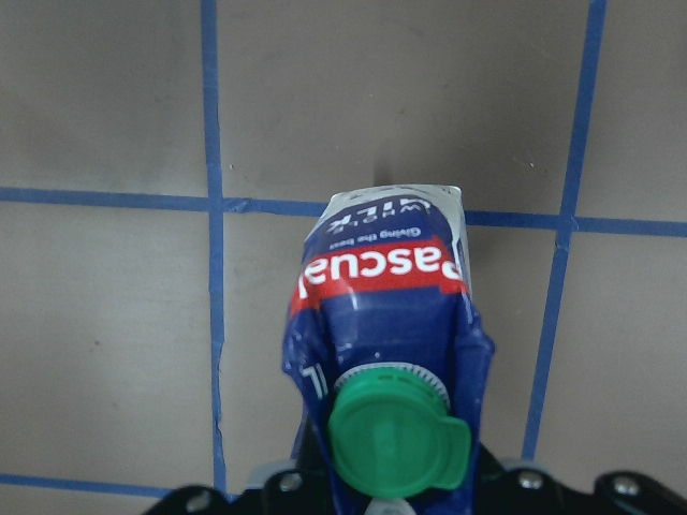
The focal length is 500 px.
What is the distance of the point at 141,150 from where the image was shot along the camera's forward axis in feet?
1.10

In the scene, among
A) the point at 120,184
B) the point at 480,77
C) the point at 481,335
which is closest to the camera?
the point at 481,335

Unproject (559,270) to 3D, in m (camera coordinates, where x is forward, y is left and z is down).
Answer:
(0.341, -0.146, 0.009)

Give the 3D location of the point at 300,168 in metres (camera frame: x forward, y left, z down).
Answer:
(0.333, 0.031, -0.059)

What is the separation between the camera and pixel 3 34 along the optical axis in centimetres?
32.2

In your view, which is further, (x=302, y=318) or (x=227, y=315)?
(x=227, y=315)

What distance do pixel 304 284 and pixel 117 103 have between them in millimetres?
255

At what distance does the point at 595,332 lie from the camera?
351 millimetres

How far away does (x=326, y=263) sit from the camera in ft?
0.48

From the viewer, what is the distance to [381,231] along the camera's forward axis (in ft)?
0.50

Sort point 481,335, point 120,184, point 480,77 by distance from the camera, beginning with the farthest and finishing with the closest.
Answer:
point 120,184, point 480,77, point 481,335

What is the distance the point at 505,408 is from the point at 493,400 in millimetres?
11

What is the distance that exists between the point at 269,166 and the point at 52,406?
260mm

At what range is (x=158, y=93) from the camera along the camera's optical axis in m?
0.33

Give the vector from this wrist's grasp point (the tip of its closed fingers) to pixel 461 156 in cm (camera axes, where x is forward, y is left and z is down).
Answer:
(16.6, -6.3, -12.4)

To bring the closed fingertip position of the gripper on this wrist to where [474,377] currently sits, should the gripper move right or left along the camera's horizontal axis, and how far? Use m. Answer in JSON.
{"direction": "right", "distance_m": 0.022}

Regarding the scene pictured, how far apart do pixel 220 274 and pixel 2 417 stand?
0.732ft

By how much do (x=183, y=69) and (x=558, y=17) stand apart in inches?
9.29

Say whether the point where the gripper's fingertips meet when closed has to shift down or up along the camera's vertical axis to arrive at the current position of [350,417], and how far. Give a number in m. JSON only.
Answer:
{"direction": "up", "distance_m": 0.019}

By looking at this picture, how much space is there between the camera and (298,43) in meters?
0.31

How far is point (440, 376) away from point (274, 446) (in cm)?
29.1

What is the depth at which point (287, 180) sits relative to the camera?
0.34m

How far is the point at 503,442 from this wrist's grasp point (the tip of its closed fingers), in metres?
0.26

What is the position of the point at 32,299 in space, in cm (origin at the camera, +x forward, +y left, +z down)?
(36.9, 23.2, 3.1)

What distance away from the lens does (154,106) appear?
1.077 ft

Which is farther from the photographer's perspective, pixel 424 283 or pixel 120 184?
pixel 120 184
